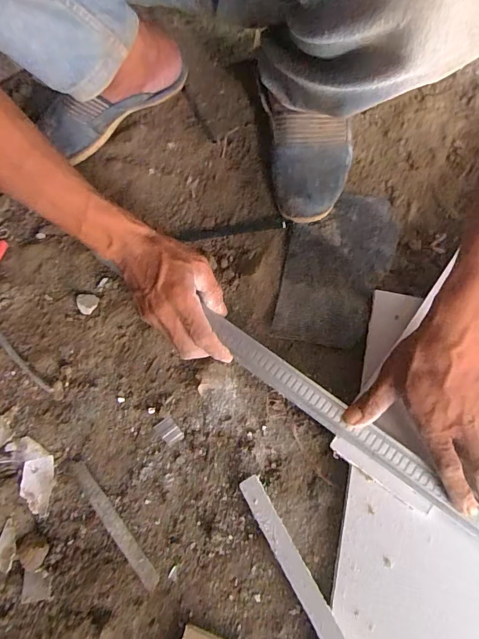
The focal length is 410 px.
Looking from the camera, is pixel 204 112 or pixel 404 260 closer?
pixel 404 260

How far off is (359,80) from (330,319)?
0.790 ft

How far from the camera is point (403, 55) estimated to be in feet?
0.66

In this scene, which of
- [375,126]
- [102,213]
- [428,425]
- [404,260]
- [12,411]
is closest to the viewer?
[428,425]

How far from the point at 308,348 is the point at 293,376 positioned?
48 millimetres

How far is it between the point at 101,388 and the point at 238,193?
0.29 m

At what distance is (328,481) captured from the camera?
0.39 metres

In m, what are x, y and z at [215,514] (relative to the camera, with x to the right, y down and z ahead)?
(-0.023, 0.188, 0.393)

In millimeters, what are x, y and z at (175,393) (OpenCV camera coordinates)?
(-69, 80, 438)

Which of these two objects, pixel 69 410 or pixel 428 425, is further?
pixel 69 410

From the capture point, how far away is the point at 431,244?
1.609 feet

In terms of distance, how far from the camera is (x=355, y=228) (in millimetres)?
488

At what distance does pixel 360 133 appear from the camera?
0.56 m

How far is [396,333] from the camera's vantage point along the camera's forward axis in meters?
0.43

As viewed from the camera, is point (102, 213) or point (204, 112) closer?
point (102, 213)

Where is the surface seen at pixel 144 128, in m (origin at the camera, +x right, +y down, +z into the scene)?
(-0.130, -0.260, 0.554)

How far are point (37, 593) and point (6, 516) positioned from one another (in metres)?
0.08

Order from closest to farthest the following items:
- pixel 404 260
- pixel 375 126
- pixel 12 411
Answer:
1. pixel 12 411
2. pixel 404 260
3. pixel 375 126

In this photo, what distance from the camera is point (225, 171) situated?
21.16 inches

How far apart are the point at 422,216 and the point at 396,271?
0.09 m

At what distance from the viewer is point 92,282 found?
48.4 cm

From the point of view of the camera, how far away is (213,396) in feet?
1.43

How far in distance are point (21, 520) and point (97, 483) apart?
81 mm
